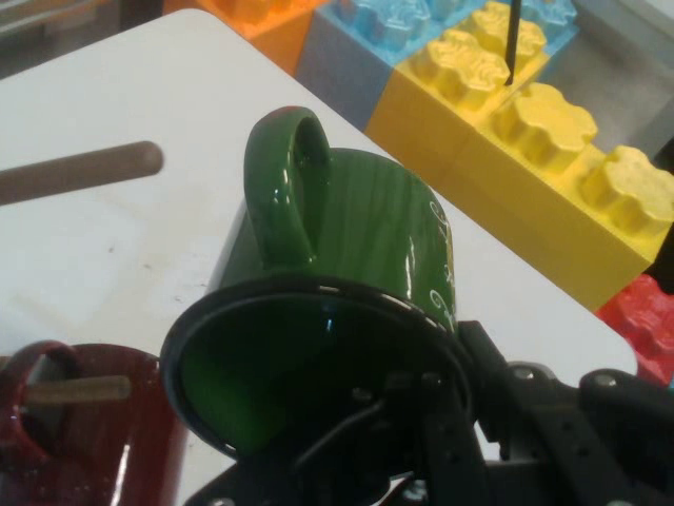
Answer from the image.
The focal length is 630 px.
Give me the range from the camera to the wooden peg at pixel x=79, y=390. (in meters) 0.254 m.
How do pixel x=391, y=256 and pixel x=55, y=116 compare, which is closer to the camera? Pixel x=391, y=256.
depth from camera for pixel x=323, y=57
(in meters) 1.004 m.
